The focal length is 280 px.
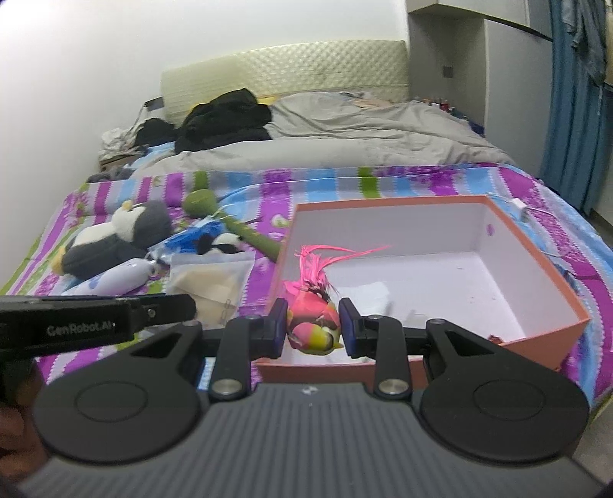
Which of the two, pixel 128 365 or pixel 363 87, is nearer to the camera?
pixel 128 365

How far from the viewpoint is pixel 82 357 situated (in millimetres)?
329

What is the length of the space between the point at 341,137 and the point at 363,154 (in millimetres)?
265

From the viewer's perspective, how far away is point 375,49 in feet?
5.513

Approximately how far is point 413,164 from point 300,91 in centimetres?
137.8

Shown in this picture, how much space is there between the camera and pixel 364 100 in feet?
4.092

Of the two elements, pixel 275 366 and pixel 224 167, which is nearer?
pixel 275 366

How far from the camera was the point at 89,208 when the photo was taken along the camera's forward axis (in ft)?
2.603

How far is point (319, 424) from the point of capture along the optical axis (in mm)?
45

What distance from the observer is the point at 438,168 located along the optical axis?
0.768 m

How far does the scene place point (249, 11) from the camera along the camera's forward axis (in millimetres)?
1551

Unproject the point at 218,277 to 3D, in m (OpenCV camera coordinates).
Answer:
(-0.070, 0.031, 0.202)

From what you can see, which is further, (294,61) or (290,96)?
(294,61)

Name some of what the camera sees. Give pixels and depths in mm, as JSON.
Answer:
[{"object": "little toy bird", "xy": [312, 326], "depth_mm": 123}, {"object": "box", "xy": [511, 262], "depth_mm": 355}]

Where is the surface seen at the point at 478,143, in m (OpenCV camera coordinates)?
(0.628, -0.349, 0.904)

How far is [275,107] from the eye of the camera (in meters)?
1.197

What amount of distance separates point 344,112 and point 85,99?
174.6 cm

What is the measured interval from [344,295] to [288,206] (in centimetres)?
32.4
